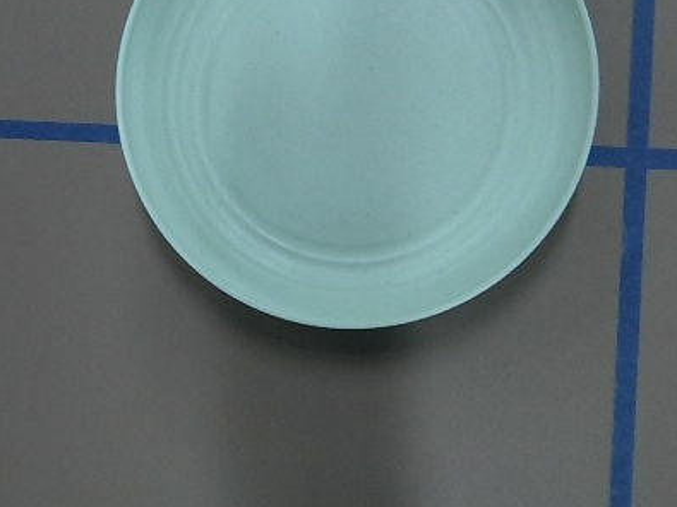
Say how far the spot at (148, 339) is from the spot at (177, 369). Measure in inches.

0.9 in

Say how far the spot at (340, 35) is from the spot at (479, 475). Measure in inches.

9.1 in

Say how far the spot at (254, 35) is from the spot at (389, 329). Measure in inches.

6.5 in

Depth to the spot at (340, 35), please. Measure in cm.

40.1 cm

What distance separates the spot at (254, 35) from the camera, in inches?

15.9 in

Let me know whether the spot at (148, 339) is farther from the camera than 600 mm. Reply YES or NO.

NO

